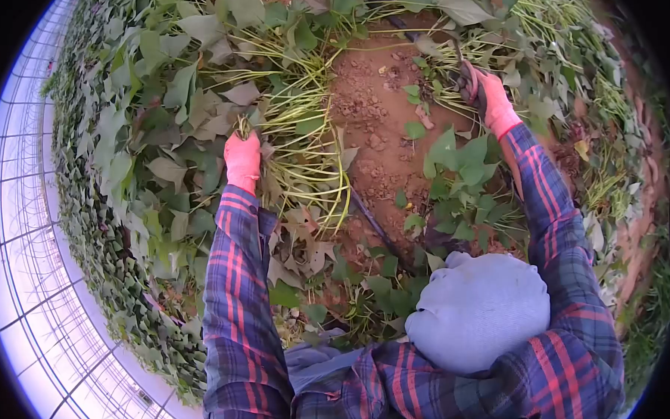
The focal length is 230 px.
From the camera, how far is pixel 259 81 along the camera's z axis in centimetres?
43.3

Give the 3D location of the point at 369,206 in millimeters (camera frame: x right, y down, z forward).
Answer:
(86, -8, 579)

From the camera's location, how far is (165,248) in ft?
1.452

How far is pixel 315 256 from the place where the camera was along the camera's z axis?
52.4 cm

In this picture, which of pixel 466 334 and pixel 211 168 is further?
pixel 211 168

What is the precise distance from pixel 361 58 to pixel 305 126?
22.3 centimetres

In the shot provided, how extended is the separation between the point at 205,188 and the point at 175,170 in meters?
0.080

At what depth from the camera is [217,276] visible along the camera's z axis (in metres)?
0.262

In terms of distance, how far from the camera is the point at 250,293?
0.270 meters

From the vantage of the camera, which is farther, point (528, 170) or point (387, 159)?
point (387, 159)

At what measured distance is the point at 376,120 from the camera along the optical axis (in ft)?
1.664

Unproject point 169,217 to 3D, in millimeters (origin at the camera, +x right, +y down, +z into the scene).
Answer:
(-327, 12, 371)

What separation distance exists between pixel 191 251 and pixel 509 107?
2.296 feet

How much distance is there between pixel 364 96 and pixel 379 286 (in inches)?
16.20

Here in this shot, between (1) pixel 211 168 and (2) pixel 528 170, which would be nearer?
(2) pixel 528 170

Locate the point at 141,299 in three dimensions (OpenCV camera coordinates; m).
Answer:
(-1.071, 0.482, 0.865)

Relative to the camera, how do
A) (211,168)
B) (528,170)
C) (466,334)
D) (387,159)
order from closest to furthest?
(466,334)
(528,170)
(211,168)
(387,159)

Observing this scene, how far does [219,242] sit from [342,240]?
13.13 inches

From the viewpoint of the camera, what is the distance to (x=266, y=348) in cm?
22.9

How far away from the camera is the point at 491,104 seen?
0.287 meters

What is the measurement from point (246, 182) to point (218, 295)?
181 mm

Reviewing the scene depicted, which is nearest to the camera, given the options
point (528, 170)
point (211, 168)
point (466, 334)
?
point (466, 334)

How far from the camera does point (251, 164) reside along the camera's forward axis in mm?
362
